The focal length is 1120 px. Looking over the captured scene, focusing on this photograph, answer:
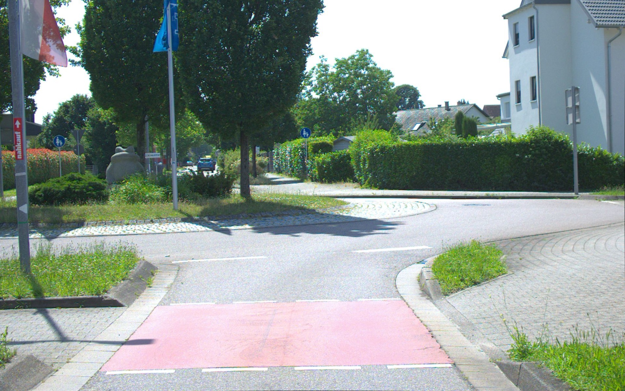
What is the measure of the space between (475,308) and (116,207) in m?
16.1

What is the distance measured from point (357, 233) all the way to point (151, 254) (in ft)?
15.4

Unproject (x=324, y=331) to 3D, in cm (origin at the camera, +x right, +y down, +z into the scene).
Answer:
(13, 130, 1048)

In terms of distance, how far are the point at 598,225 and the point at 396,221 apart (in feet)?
14.4

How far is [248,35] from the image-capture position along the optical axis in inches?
1077

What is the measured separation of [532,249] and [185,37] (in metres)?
12.8

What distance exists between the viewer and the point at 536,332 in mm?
10085

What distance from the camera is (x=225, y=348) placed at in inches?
375

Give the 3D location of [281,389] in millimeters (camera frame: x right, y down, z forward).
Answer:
(-200, 1355, 7681)

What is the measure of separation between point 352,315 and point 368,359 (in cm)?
257

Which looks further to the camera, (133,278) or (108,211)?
(108,211)

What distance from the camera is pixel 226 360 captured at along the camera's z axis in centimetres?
893

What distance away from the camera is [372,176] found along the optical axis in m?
52.1

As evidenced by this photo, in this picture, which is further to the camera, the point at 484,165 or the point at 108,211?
the point at 484,165

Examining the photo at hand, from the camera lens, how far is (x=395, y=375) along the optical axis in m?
8.22

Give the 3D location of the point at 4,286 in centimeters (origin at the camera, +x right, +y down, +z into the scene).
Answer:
(-352, 109, 1283)

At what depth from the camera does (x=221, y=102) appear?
29016mm

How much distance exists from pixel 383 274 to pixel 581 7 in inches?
1505

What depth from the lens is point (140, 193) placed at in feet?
93.6

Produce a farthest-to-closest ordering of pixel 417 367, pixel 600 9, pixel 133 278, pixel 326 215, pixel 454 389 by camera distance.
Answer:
pixel 600 9 → pixel 326 215 → pixel 133 278 → pixel 417 367 → pixel 454 389

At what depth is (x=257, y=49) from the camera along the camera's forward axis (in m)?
29.2

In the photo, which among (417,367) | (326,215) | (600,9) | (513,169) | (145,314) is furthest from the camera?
(600,9)

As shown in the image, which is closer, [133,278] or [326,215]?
[133,278]
